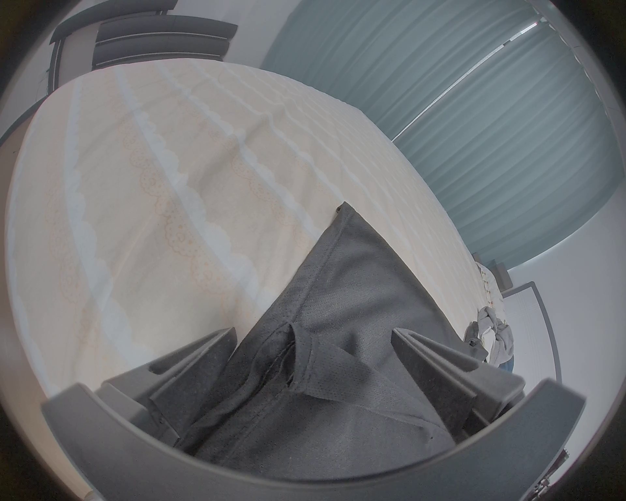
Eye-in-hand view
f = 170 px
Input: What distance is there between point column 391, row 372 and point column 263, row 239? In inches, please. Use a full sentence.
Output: The estimated distance from point column 263, row 239 to point column 391, row 372 is 6.5 in.
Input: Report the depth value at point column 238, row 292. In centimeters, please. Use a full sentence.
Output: Point column 238, row 292 is at a depth of 9.7 cm.
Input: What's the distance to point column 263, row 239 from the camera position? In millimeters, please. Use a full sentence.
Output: In this image, the depth of point column 263, row 239 is roughly 122 mm.
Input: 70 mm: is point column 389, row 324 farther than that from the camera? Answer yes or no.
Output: Yes
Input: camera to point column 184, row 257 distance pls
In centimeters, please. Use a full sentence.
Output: The range from the camera to point column 184, row 257 is 8.6 cm.
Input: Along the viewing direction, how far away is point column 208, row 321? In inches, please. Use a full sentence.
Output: Seen from the camera, point column 208, row 321 lies at a depth of 3.1 in.
